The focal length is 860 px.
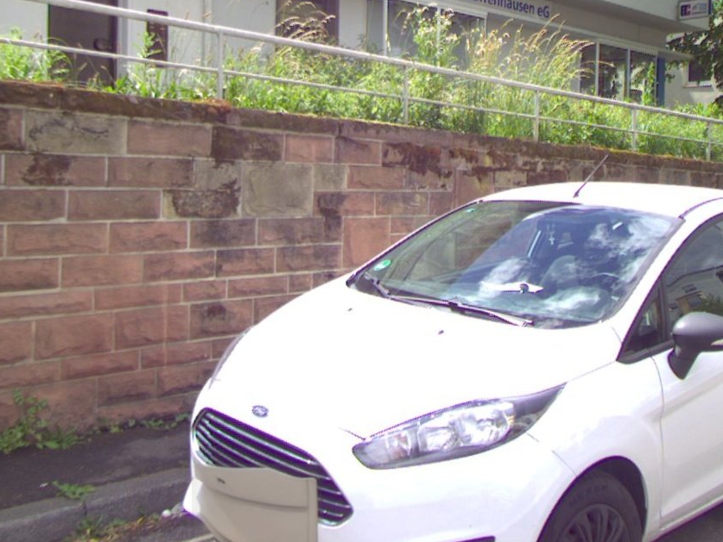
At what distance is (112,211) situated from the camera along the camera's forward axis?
4.27 metres

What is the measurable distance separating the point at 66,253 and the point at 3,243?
0.32 metres

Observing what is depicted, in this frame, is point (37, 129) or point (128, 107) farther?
point (128, 107)

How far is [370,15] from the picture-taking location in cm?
1345

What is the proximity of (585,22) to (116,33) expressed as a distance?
35.2 ft

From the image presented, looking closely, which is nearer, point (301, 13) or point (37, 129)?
point (37, 129)

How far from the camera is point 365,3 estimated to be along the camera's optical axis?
13309 millimetres

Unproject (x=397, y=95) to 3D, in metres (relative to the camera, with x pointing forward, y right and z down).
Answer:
(5.97, 0.25, -1.20)

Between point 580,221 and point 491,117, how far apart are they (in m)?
2.46

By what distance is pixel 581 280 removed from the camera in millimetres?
4749

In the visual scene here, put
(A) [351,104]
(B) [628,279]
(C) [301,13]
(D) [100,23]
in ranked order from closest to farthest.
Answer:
(B) [628,279], (A) [351,104], (D) [100,23], (C) [301,13]

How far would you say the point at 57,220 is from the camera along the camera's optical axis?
13.4 feet

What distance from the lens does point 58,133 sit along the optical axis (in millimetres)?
4030

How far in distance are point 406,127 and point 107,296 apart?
227 cm

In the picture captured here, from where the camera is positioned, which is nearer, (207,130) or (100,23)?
(207,130)

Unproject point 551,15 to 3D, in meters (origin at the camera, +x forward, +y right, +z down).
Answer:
(16.51, 3.72, -4.83)

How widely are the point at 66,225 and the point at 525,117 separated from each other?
163 inches

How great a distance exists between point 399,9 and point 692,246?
34.7ft

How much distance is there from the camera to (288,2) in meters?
12.5

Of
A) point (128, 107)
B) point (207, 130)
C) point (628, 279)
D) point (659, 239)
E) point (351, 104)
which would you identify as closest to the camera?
point (659, 239)

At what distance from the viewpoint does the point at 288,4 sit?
12536 mm

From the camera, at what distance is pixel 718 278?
409 centimetres

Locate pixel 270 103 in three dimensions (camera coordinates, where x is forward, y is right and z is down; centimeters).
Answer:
(531, -57, -102)
